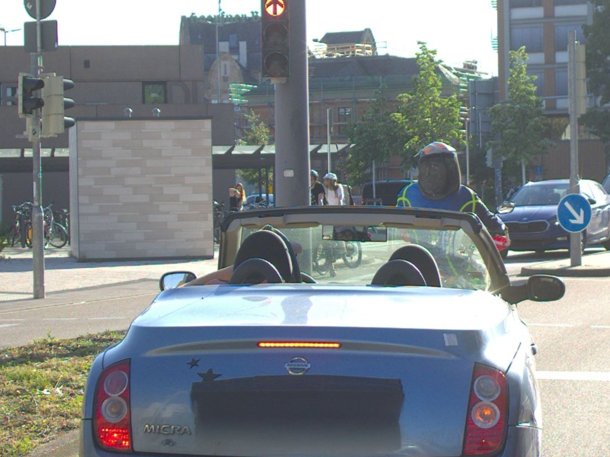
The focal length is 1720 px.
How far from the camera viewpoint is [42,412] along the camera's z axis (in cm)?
1047

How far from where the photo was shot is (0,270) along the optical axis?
29771 millimetres

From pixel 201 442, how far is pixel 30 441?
3798mm

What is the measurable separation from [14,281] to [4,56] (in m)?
45.5

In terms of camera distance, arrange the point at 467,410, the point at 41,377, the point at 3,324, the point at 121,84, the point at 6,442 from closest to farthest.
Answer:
the point at 467,410 < the point at 6,442 < the point at 41,377 < the point at 3,324 < the point at 121,84

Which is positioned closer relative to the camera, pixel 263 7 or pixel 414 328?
pixel 414 328

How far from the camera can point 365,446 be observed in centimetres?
577

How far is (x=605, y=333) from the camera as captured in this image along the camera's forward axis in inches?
672

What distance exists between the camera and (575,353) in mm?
15081

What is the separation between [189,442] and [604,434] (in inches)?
205

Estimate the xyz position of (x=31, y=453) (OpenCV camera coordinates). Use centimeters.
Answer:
(-140, 114, 886)

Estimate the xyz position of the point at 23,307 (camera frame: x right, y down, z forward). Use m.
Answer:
(-3.74, 1.04, 23.05)

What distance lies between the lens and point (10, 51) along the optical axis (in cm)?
7144

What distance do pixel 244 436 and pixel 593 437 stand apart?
4884 millimetres

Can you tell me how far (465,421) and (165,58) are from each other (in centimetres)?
6748

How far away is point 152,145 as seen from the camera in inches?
1366

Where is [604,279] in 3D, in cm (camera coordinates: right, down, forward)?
(433, 74, 2483)

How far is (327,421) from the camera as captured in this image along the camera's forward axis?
5848 mm

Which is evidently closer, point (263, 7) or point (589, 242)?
point (263, 7)

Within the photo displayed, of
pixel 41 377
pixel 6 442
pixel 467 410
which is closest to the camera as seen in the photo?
pixel 467 410

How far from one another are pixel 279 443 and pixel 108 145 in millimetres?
28991

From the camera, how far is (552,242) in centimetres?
3196

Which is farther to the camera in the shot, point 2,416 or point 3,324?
point 3,324
